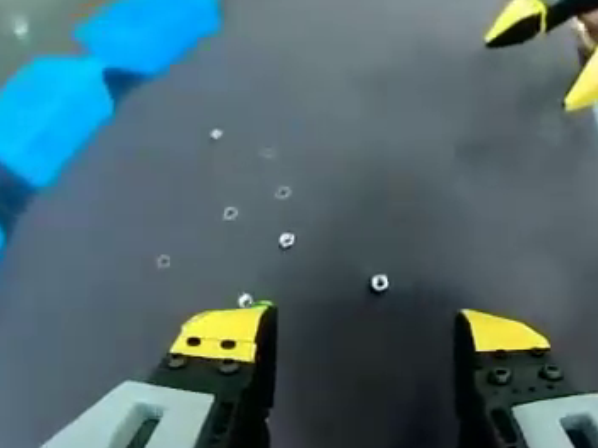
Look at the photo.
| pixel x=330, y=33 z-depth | 33.4 cm |
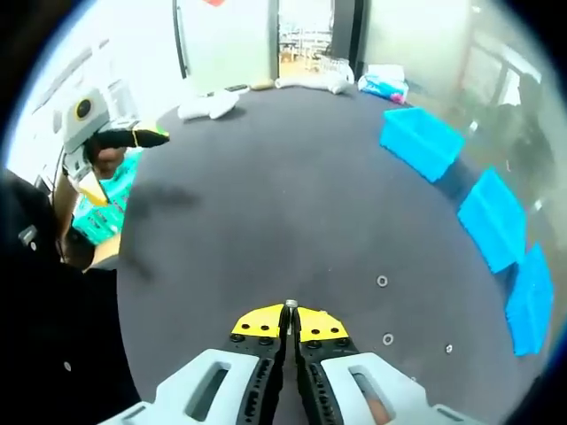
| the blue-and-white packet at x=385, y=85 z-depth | 37.1 cm |
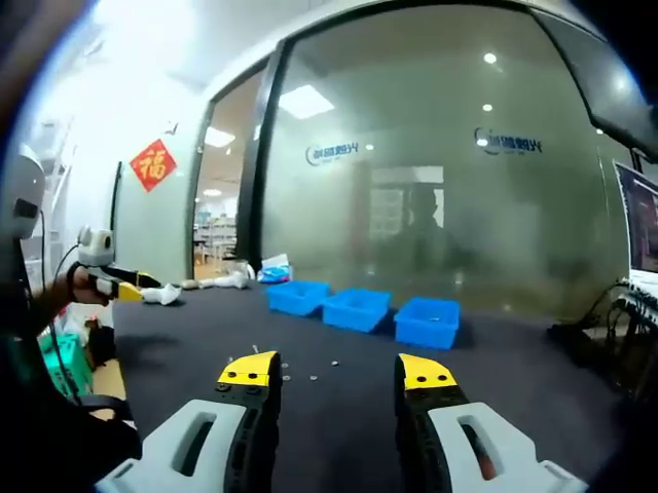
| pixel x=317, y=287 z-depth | 64.4 cm |
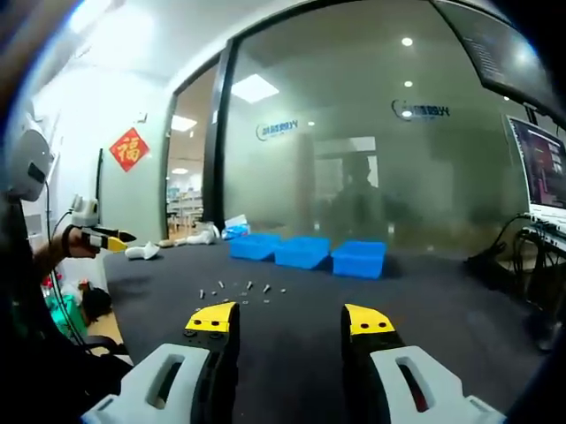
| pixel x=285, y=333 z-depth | 21.4 cm |
